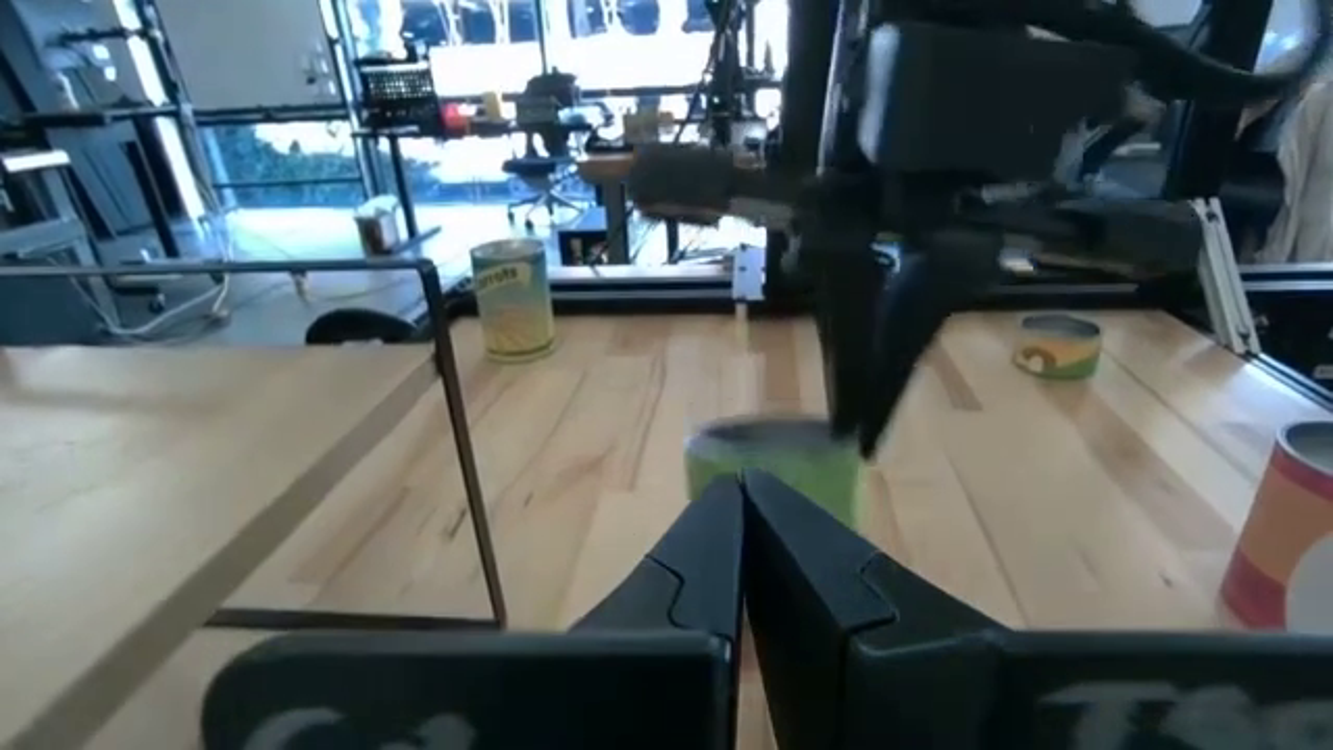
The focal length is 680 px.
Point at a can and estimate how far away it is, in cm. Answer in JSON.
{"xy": [511, 282], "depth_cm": 59.2}
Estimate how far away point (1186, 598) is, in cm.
32.0
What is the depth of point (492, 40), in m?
3.627
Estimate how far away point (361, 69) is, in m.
3.669
